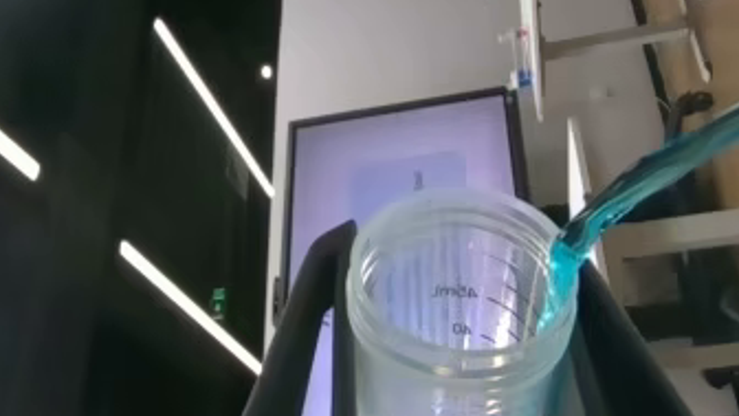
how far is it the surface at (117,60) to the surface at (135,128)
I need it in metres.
0.475 m.
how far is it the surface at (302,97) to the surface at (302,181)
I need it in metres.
0.760 m.
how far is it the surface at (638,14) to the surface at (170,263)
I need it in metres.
3.526 m.
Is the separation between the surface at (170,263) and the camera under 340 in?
Yes.
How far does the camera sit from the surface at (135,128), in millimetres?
5141 mm.
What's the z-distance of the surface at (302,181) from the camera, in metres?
3.449 m.
